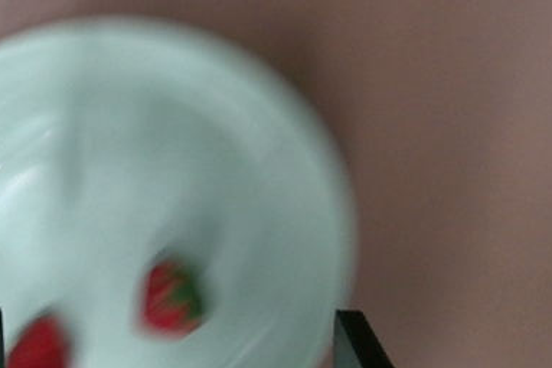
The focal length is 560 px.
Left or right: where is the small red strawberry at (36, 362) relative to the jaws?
left

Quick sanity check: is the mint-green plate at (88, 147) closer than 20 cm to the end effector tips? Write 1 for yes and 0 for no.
1

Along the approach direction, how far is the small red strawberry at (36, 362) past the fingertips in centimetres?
5.6

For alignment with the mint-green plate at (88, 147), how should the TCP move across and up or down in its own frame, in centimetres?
3.7 left, 4.1 up

